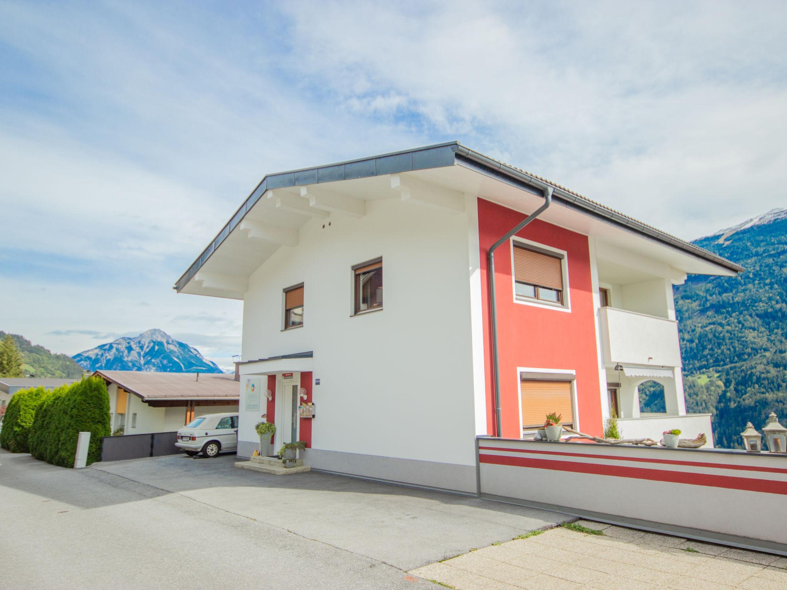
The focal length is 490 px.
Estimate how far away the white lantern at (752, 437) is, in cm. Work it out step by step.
Edges: (749, 421), (749, 452)
Actual span ≈ 37.7 cm
Span in the image = 452 − 421 = 31 px
Distance from the camera = focal length × actual span ÷ span in the image = 490 × 37.7 ÷ 31 = 595.9 cm
